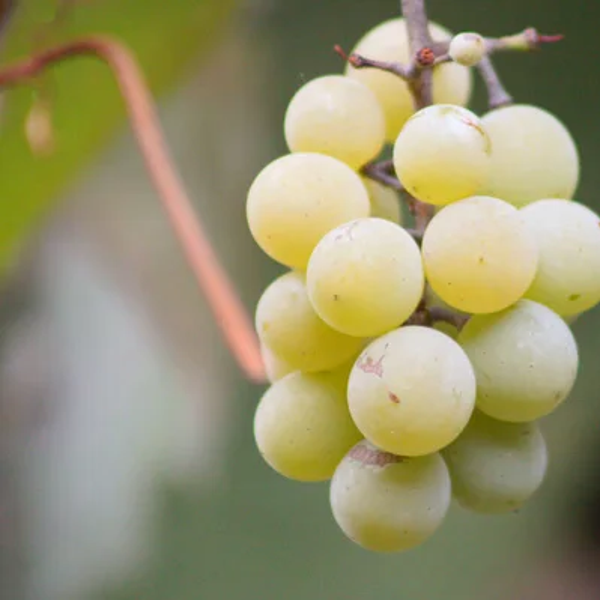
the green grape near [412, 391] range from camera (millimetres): 178
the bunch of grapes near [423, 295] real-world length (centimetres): 8
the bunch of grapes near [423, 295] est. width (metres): 0.05
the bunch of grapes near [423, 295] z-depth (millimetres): 202
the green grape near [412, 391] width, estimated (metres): 0.02
